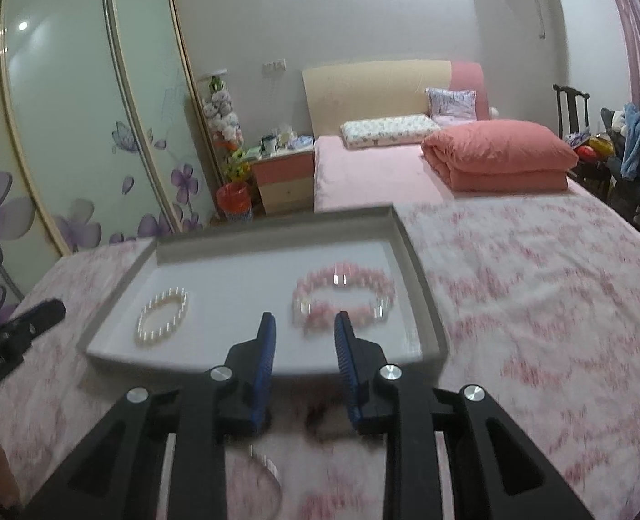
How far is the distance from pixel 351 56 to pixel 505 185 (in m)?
1.516

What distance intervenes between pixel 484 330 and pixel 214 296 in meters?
0.262

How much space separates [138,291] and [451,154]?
119.4 cm

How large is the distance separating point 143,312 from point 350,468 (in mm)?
259

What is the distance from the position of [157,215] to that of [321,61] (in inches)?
63.26

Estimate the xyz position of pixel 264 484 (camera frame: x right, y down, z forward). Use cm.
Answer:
(-3.1, 13.8, 12.8)

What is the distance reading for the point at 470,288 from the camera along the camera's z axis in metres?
0.234

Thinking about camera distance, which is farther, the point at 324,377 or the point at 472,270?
the point at 472,270

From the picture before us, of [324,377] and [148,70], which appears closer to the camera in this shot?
[324,377]

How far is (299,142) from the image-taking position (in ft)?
6.346

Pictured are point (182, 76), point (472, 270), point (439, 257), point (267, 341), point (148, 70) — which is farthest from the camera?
point (182, 76)

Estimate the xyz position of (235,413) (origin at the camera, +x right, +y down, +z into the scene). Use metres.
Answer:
(-0.022, 0.042, 0.066)

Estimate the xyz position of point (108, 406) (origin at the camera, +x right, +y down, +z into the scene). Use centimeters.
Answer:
(-18.9, 13.5, 17.3)

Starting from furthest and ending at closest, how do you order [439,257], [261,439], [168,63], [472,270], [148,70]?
[168,63] > [148,70] > [439,257] > [472,270] > [261,439]

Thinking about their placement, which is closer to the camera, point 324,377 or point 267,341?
point 267,341

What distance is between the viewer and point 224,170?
6.846 ft

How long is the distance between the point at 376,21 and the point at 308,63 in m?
0.654

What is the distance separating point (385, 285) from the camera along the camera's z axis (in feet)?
0.796

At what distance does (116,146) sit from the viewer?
3.475ft

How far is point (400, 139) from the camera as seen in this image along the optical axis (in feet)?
5.243

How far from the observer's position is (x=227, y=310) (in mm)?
261

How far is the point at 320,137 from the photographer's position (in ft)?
6.601

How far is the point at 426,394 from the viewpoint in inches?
2.76
